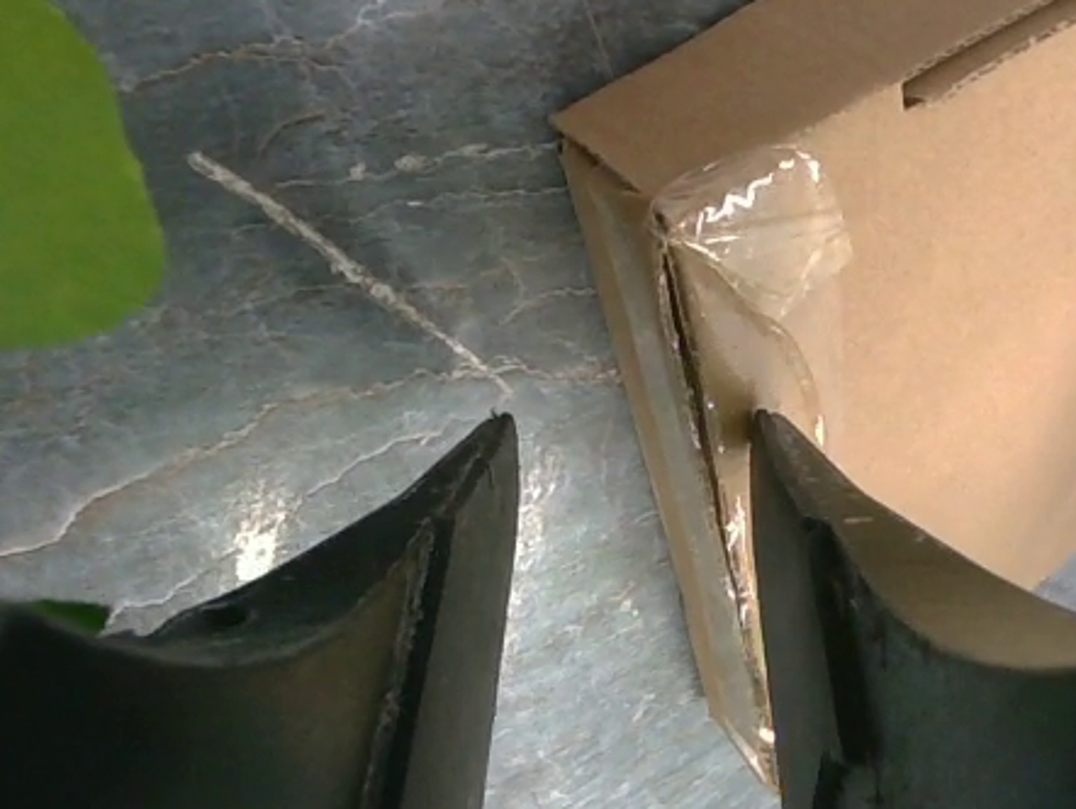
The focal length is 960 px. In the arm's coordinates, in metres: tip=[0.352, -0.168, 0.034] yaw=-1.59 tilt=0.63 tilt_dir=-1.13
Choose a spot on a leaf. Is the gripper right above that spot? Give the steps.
Leaf: at (10, 220)
Going straight down, the gripper lands at: (549, 359)
Offset right in the image ≈ -0.068 m
Offset up in the image ≈ 0.050 m
Image right, in the arm's axes = (cos(yaw), sin(yaw)) = (cos(-1.59), sin(-1.59)) = (-0.019, -1.000)
Image up, in the arm's axes = (-sin(yaw), cos(yaw)) = (1.000, -0.019)
Move = offset right × image right + offset up × image up = -0.068 × (-0.019, -1.000) + 0.050 × (1.000, -0.019) = (0.051, 0.067) m
Goal = tip + move = (0.352, -0.168) + (0.051, 0.067) = (0.403, -0.101) m
Distance to move = √(0.051² + 0.067²) = 0.084 m
Lined up (within 0.02 m)? 0.084 ≥ 0.02, so no
